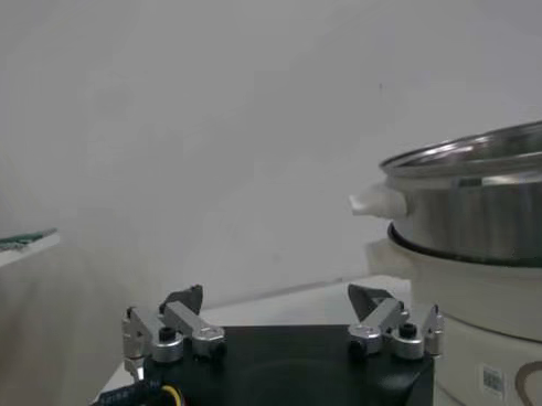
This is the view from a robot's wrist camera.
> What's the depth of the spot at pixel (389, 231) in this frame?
about 37.6 centimeters
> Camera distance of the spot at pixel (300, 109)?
about 63.6 centimeters
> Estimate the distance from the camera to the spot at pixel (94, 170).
about 67.0 centimeters
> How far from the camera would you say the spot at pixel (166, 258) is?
about 68.3 centimeters
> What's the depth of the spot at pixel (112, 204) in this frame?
about 67.6 centimeters
